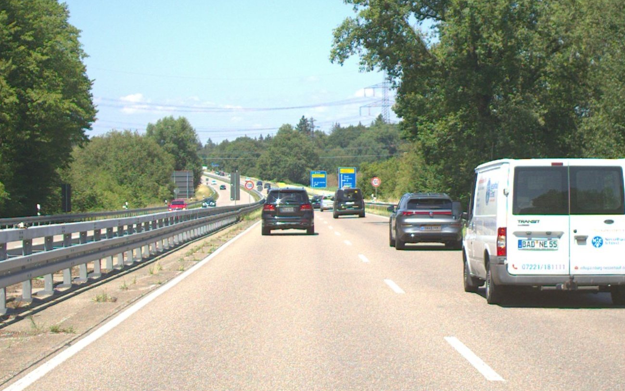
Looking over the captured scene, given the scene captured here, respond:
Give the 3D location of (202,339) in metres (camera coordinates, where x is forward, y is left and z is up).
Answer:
(17.82, 1.19, -1.54)

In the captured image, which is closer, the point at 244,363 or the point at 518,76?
the point at 244,363

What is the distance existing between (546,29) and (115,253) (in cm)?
4746

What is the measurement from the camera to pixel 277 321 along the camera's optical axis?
2040cm

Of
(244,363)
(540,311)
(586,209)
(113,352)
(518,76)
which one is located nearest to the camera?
(244,363)

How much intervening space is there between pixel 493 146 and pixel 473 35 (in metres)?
6.29

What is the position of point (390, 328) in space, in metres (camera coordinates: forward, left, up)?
(19.50, -0.92, -1.56)

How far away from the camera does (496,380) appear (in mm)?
13704

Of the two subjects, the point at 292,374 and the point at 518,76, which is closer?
the point at 292,374

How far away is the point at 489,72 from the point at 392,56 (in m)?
4.63

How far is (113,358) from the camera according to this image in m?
15.5

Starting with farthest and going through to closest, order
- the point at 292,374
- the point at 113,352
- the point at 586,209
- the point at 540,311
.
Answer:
the point at 540,311 → the point at 586,209 → the point at 113,352 → the point at 292,374

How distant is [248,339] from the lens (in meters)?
17.8

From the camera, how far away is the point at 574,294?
20.5m

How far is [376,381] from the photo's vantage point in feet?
44.9

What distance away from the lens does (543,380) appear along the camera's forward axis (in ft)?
45.0

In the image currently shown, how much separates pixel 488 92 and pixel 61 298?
51.3 m

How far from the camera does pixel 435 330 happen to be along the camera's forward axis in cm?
1904

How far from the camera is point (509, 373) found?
564 inches

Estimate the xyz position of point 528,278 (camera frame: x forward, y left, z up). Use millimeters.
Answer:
(20462, -2684, -1016)

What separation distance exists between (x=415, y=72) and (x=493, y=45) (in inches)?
291

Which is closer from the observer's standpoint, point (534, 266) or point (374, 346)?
point (374, 346)

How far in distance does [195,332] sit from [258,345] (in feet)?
6.10
